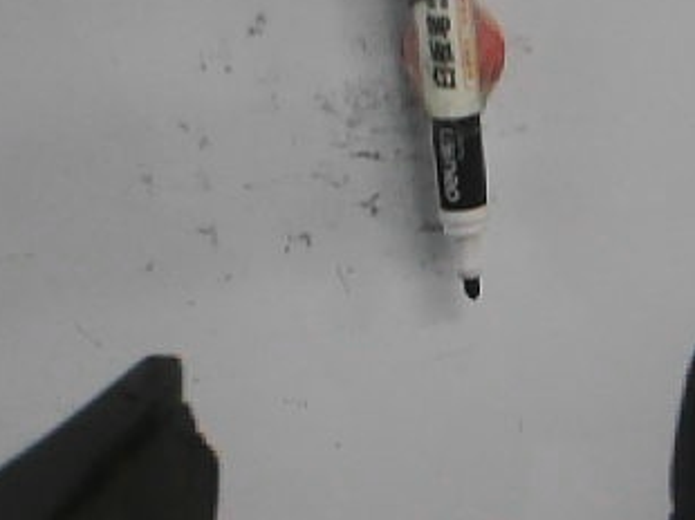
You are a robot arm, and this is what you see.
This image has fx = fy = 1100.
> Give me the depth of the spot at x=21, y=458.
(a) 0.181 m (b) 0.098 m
b
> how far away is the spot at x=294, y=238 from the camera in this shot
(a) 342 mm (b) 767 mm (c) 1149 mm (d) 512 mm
a
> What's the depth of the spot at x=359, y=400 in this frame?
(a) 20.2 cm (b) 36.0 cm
b
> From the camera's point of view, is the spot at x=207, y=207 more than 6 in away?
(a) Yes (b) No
a
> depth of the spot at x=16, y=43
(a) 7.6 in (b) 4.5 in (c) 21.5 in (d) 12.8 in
d
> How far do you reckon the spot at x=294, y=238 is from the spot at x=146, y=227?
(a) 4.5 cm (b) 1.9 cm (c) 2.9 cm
a
